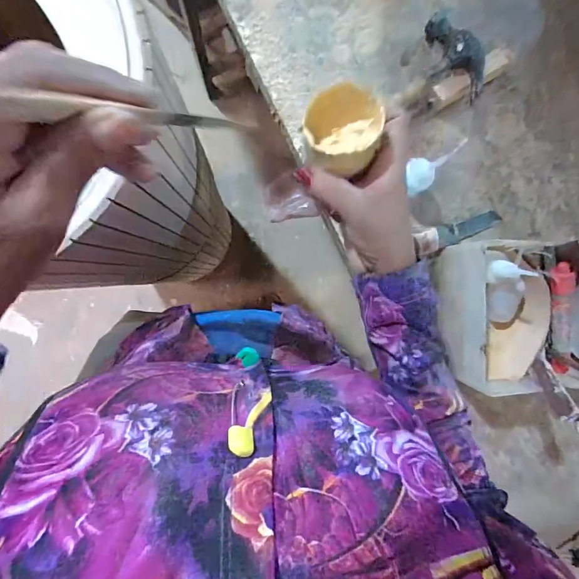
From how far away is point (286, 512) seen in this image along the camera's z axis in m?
0.165

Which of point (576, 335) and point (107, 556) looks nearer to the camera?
point (107, 556)

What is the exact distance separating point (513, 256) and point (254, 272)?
0.853 m

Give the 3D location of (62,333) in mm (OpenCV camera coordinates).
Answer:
(-709, 138, 1189)

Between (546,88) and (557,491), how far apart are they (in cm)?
48.9

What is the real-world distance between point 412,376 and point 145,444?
205mm

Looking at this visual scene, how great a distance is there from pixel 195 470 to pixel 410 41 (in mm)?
482

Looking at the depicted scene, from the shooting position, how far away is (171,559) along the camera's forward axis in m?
0.144

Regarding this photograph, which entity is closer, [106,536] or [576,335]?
[106,536]

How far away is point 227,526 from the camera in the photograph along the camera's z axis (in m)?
0.159

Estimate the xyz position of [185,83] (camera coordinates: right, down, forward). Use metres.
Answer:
(-0.314, -0.621, 1.147)

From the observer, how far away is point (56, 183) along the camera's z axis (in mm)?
160

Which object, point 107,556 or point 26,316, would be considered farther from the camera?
point 26,316

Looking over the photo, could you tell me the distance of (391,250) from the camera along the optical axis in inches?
11.06

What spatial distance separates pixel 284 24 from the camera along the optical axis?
1.373 ft

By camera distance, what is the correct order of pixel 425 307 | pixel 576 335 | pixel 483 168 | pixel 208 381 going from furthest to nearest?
pixel 483 168
pixel 576 335
pixel 425 307
pixel 208 381

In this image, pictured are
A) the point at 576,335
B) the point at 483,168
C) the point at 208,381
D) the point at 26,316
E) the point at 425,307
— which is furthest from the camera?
the point at 26,316

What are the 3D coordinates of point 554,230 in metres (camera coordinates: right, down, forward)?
(0.324, -0.072, 0.467)

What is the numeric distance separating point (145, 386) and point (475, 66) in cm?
45.2

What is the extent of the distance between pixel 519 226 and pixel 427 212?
120 millimetres

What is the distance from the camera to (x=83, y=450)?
0.175 metres

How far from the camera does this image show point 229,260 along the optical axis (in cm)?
114.0

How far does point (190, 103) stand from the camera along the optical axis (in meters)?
1.192
